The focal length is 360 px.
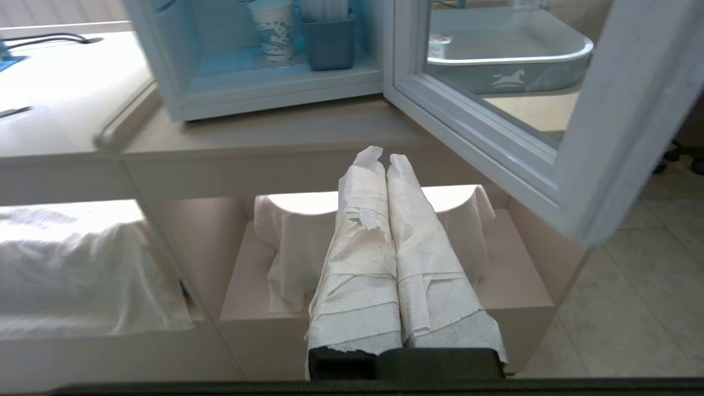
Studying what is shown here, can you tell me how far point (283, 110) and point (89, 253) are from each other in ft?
2.04

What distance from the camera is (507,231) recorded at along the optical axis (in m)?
1.04

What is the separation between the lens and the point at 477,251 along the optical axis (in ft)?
2.81

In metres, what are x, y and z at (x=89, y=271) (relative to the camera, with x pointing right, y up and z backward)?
(-0.629, -0.171, -0.856)

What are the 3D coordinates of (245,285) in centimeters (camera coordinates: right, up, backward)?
(-28.1, -22.5, -94.2)

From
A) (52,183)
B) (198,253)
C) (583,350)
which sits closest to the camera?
(52,183)

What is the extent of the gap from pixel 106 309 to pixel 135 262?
16.4 centimetres

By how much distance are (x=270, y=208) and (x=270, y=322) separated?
0.941 ft

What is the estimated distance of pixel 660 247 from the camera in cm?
145.3

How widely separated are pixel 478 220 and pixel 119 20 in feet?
3.80

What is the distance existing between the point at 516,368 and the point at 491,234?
16.62 inches

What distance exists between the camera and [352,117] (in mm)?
583

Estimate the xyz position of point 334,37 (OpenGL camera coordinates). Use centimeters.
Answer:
(-2.8, 25.0, -55.4)

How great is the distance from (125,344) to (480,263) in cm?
92.8

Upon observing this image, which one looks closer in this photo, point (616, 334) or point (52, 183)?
point (52, 183)

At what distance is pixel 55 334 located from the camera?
88.9cm

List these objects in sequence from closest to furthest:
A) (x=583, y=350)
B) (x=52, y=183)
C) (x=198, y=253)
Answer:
(x=52, y=183), (x=198, y=253), (x=583, y=350)

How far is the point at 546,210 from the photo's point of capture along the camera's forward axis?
34.6 cm

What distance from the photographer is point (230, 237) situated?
0.97 metres

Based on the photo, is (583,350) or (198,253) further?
(583,350)

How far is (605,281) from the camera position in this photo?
4.437 ft

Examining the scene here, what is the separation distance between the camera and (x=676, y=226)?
1523 mm

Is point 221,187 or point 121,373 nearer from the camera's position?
point 221,187
